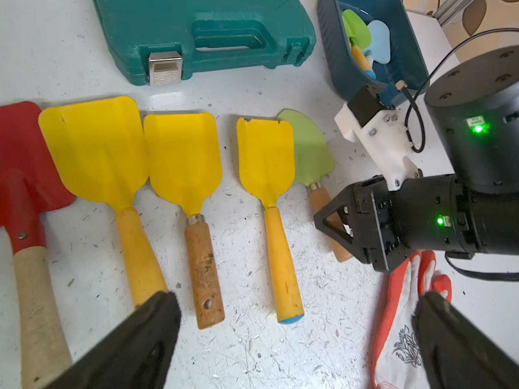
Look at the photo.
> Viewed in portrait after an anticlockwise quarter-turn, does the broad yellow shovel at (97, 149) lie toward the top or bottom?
Bottom
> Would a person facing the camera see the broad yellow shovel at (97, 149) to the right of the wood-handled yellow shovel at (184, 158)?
Yes
